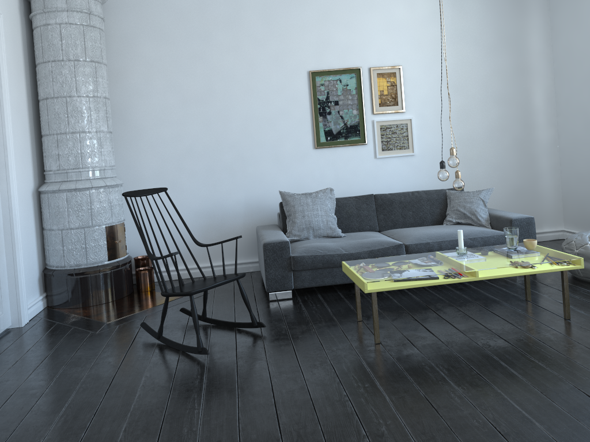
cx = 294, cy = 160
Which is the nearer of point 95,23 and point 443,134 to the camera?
point 95,23

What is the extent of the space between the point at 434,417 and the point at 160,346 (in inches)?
72.3

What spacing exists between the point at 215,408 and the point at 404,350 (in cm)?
114

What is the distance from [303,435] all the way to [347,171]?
3432mm

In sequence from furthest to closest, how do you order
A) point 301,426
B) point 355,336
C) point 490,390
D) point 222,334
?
1. point 222,334
2. point 355,336
3. point 490,390
4. point 301,426

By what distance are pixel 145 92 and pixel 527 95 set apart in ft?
13.5

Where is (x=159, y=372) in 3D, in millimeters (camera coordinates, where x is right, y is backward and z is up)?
(-767, -2882, -1206)

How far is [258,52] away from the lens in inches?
206

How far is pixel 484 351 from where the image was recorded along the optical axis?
2.83 metres

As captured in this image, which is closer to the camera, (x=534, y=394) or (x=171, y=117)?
(x=534, y=394)

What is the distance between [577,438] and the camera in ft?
6.45

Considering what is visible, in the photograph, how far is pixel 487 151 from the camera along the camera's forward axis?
5557 millimetres

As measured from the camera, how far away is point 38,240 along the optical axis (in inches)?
175

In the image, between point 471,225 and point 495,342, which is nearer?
point 495,342

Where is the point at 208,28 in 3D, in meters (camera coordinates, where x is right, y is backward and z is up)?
(-0.88, -5.16, 1.35)

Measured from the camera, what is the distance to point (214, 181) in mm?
5176

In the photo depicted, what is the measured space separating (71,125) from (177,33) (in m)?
1.43

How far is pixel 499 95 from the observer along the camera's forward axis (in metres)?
5.57

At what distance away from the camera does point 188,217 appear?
5145mm

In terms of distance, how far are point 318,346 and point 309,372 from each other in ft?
1.15

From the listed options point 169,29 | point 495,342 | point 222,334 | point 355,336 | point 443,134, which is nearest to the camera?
point 495,342

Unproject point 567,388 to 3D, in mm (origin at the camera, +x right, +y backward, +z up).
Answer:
(1266, -2359, -1059)

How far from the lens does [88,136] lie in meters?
4.46
